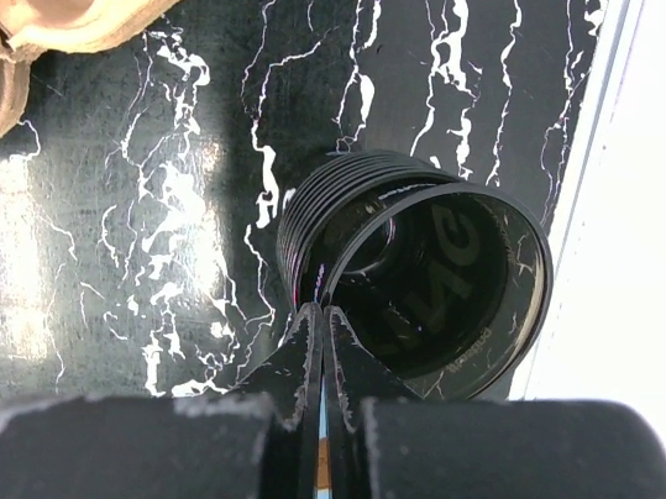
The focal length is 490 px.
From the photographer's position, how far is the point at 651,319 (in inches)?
13.17

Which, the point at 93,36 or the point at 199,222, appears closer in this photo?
the point at 93,36

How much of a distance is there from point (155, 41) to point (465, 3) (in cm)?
18.4

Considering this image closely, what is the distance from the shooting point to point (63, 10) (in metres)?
0.218

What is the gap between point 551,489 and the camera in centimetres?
3.0

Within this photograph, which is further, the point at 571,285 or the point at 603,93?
the point at 571,285

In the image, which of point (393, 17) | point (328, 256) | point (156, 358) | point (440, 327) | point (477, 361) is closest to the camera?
point (328, 256)

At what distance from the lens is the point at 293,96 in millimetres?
292

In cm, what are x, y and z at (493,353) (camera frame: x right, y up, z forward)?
(6.2, -4.1, 18.8)

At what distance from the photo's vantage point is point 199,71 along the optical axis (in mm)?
278

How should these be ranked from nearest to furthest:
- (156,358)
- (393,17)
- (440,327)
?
(440,327), (393,17), (156,358)

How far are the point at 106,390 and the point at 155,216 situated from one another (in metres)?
0.132

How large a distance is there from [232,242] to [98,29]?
0.147 metres

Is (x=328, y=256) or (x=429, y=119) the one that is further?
(x=429, y=119)

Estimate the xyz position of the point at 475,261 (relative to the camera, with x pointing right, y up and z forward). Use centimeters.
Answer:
(6.3, -0.5, 21.5)

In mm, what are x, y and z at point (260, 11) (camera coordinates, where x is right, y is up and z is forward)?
(-41, 135, 273)

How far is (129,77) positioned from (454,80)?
19.5cm

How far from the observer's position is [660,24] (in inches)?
12.88

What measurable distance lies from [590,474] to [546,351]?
15.63 inches

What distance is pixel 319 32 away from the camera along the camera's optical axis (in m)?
0.282

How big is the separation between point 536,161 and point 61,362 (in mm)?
351

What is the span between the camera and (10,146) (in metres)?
0.273

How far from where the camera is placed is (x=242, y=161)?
0.299m
